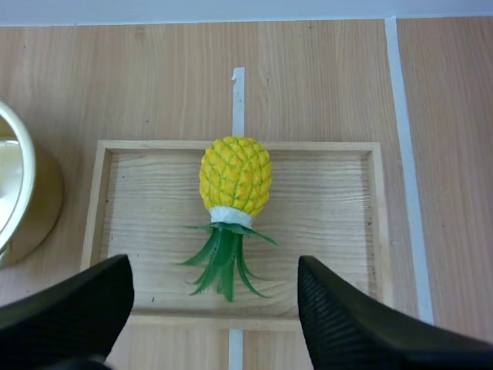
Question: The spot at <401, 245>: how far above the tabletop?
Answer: 0.0 centimeters.

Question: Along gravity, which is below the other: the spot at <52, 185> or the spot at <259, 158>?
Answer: The spot at <52, 185>.

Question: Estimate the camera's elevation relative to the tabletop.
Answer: 28.1 centimeters.

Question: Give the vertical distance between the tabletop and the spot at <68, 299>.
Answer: 20.1 centimeters.

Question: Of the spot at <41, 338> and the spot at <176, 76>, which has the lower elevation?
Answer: The spot at <176, 76>.

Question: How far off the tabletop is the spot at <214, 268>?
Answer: 5.7 centimeters.

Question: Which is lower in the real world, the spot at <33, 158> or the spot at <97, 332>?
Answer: The spot at <33, 158>.

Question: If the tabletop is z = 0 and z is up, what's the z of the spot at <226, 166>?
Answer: 6.6 centimeters.

